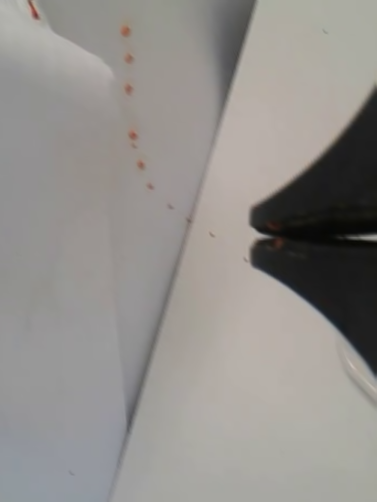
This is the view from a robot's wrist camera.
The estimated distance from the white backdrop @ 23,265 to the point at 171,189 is 16.0 cm.
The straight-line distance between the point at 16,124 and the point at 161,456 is 37.4 cm.
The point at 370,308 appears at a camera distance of 7.0 cm.
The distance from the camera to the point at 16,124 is 37.5 cm.
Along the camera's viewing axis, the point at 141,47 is 45.0 cm out.
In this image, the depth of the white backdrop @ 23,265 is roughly 45.4 cm.
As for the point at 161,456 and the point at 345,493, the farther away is the point at 161,456.
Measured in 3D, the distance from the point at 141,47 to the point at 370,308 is 42.3 cm.
